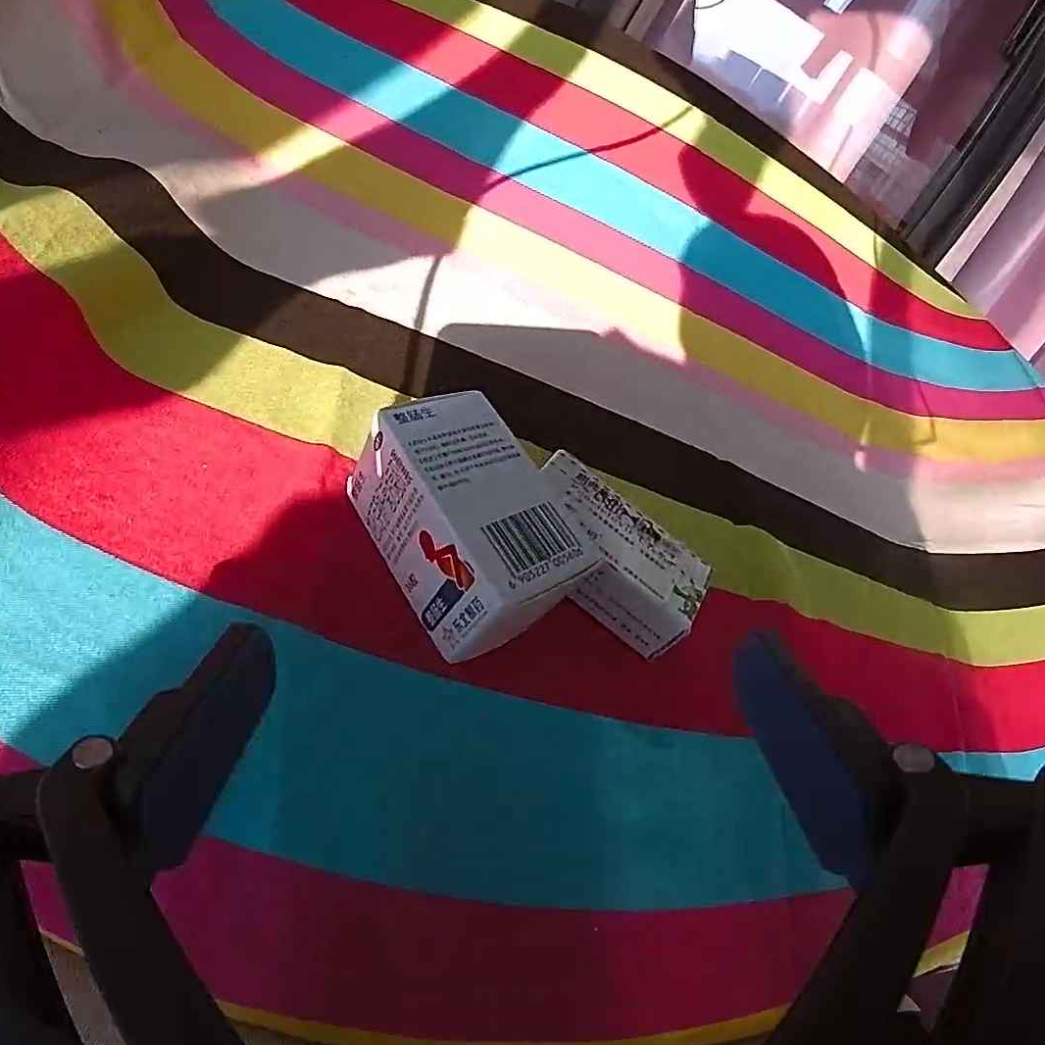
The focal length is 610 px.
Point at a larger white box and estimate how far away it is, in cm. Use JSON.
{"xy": [472, 525], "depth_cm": 15.4}
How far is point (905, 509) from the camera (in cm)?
36.6
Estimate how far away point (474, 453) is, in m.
0.171
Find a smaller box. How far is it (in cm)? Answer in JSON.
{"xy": [633, 579], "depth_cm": 18.9}
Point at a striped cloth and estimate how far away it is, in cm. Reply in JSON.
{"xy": [7, 457], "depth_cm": 13.3}
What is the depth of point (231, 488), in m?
0.175
